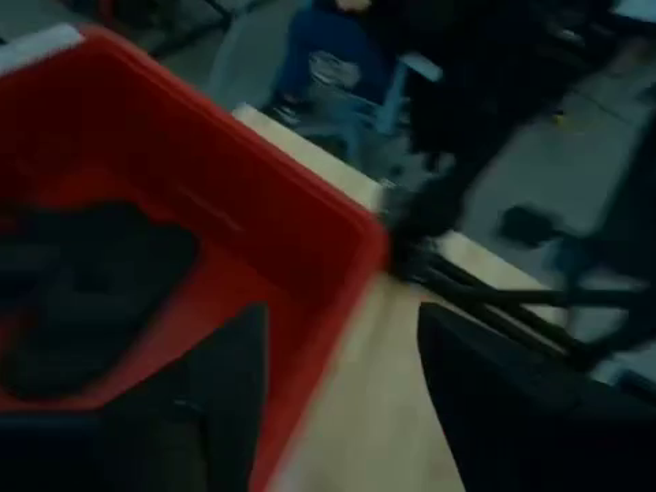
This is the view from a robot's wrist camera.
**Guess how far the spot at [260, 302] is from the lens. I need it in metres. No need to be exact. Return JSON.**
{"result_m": 0.62}

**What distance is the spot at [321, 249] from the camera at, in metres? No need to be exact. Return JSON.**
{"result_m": 0.57}

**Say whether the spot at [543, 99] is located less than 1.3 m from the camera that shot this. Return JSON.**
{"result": true}

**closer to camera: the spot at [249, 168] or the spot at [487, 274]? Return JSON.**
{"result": "spot at [249, 168]"}

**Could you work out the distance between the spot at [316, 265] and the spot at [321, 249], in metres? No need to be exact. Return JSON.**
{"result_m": 0.03}

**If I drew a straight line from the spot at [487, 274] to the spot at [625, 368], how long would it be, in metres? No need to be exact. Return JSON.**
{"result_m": 0.29}

